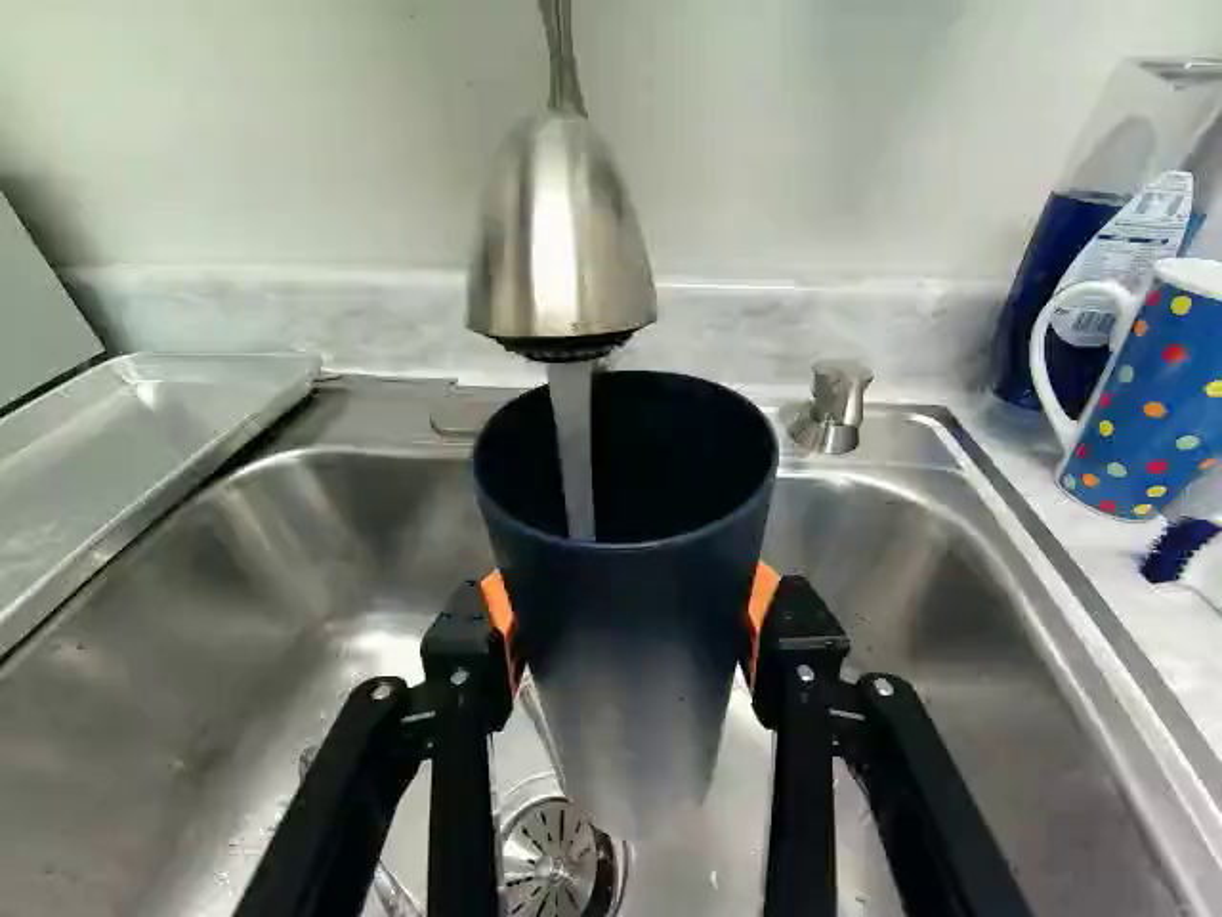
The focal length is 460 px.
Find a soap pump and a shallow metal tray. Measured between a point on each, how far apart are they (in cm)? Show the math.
Soap pump: at (835, 407), depth ≈ 33.1 cm
Shallow metal tray: at (144, 459), depth ≈ 35.3 cm
Difference across the image ≈ 53.4 cm
Depth difference = 35.3 − 33.1 = 2.2 cm
Straight-line distance = √(difference across the image² + depth difference²) = √(53.4² + 2.2²) = 53.4 cm
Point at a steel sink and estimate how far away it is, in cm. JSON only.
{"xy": [363, 556], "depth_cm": 40.7}
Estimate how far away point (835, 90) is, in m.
0.312
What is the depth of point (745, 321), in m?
0.393
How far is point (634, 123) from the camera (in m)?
0.335
